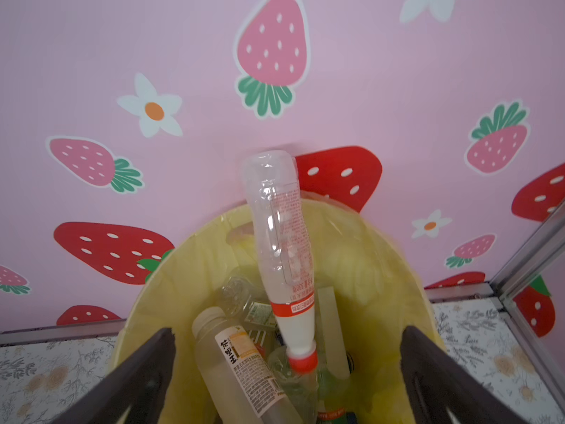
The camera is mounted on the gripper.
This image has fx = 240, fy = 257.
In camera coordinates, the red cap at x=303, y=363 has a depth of 0.25 meters.
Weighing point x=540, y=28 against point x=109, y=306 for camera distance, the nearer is point x=540, y=28.
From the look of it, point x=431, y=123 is 0.26 meters from the camera.
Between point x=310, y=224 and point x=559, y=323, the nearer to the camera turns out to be point x=310, y=224.
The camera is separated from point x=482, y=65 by 0.22 meters.
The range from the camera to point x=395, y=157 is 0.29 meters.
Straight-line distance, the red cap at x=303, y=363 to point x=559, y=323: 0.49 meters.
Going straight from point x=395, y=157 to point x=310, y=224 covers 0.13 meters.
